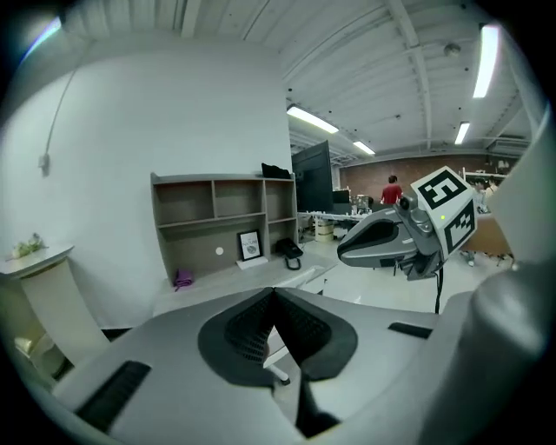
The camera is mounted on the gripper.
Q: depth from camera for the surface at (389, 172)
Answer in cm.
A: 385.7
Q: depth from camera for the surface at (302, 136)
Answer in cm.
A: 296.7
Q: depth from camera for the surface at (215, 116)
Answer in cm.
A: 67.9
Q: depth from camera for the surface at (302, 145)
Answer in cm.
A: 378.7
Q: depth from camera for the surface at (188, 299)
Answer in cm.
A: 49.4
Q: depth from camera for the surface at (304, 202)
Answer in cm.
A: 150.1
